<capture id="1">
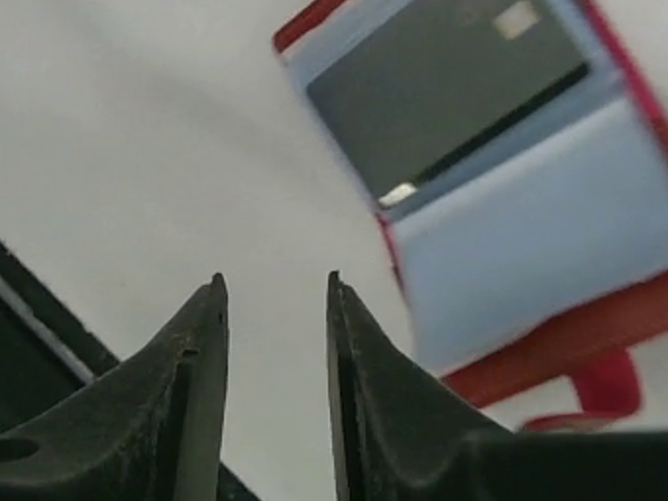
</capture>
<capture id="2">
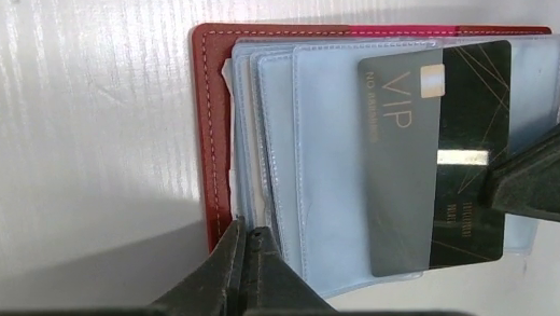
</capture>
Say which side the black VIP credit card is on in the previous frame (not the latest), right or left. right
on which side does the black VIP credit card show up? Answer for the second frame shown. right
